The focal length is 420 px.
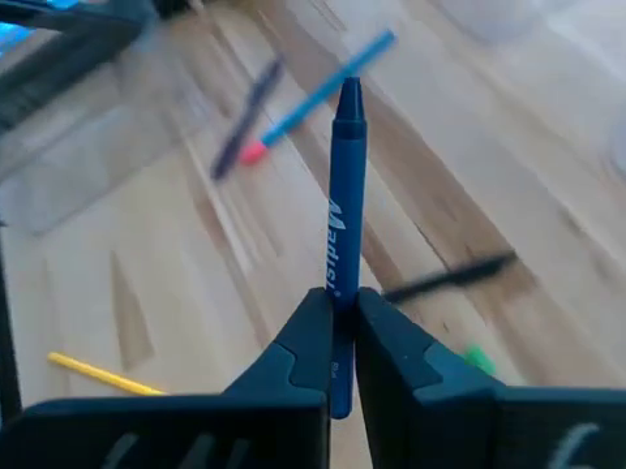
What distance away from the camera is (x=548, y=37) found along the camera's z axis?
1.081ft

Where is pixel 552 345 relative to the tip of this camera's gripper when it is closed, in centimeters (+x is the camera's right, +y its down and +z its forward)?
(13.6, 4.9, 14.6)

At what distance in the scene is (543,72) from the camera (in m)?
0.320

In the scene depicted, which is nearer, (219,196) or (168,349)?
(168,349)

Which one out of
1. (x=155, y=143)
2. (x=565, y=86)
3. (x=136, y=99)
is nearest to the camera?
(x=565, y=86)

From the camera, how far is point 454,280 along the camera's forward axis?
0.284 meters

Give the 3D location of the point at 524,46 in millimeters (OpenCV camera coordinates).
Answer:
(167, -149, 333)

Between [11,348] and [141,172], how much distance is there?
19.9cm

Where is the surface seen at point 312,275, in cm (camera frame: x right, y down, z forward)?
(-0.1, 3.1, 31.6)

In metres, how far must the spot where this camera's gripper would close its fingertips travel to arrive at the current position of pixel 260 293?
0.221

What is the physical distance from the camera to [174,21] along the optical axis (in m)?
0.473

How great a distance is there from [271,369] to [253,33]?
0.431 meters

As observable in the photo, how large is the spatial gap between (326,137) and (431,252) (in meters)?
0.132

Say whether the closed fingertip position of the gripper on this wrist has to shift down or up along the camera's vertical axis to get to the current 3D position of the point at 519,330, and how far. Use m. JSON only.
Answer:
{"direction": "down", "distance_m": 0.041}

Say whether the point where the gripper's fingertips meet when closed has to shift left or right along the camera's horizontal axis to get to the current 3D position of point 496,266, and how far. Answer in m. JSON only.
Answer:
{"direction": "right", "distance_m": 0.112}

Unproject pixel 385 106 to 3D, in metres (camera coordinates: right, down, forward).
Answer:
(0.060, -0.107, 0.350)

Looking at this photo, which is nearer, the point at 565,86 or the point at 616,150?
the point at 616,150

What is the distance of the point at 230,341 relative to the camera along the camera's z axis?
1.038 ft

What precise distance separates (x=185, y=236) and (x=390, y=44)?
24.6 centimetres

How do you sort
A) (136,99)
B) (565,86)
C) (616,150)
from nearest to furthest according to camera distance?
(616,150), (565,86), (136,99)

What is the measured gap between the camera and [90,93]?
472 mm

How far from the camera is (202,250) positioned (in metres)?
0.352

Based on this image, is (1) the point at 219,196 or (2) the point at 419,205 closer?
(2) the point at 419,205

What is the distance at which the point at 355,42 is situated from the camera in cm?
38.4

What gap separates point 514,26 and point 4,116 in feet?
1.807

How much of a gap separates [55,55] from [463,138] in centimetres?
45.3

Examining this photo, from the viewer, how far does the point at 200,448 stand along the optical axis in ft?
0.116
